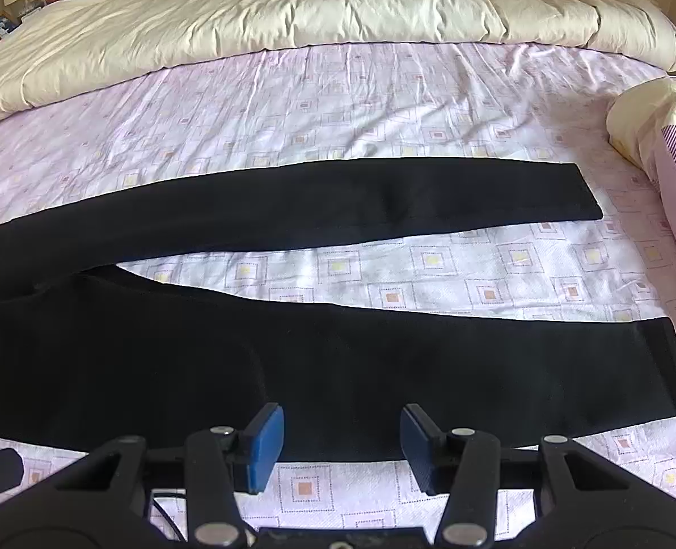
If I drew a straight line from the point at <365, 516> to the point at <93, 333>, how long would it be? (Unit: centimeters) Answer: approx 29.6 centimeters
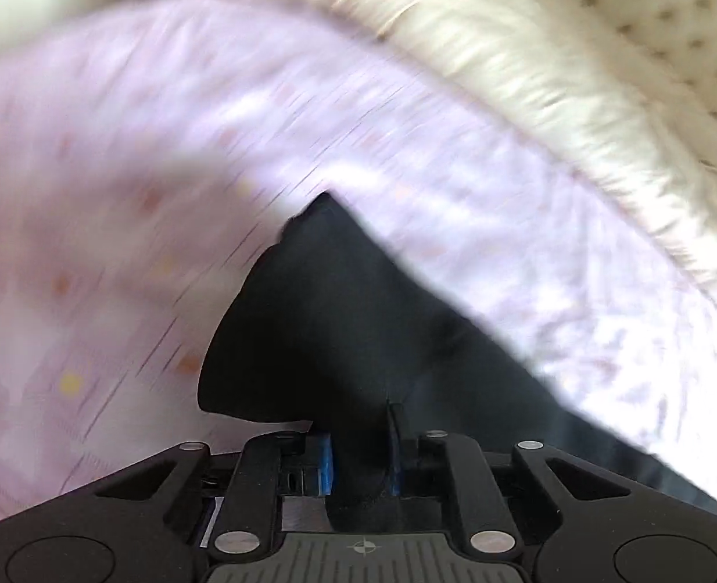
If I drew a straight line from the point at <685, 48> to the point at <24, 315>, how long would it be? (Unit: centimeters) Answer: approx 182.3 centimeters
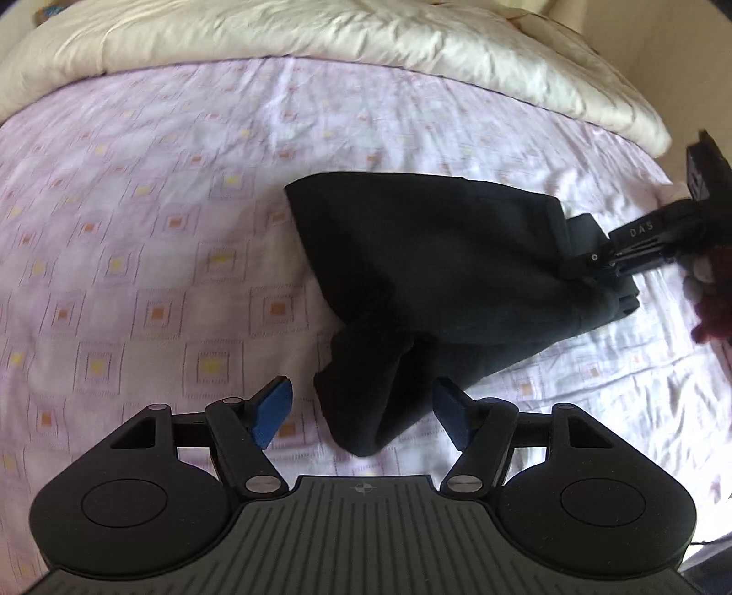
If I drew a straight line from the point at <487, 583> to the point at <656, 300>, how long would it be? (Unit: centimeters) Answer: approx 49.3 centimeters
